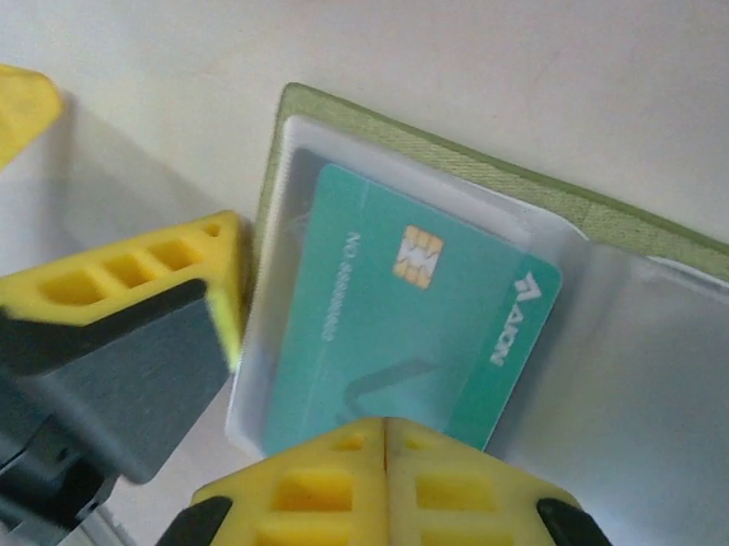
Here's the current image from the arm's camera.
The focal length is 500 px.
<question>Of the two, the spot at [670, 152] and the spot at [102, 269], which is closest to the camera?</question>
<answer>spot at [670, 152]</answer>
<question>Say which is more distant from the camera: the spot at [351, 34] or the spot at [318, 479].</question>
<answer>spot at [351, 34]</answer>
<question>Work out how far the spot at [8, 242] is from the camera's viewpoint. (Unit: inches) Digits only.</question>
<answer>9.8</answer>
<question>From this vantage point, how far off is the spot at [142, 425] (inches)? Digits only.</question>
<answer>4.4</answer>
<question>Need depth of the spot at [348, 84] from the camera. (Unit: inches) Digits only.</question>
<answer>4.5</answer>
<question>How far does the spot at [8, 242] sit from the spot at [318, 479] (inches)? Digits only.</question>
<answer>9.8</answer>
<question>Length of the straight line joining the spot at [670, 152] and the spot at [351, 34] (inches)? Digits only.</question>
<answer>2.8</answer>
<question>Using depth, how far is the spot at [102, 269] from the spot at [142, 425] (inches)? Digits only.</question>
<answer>1.4</answer>
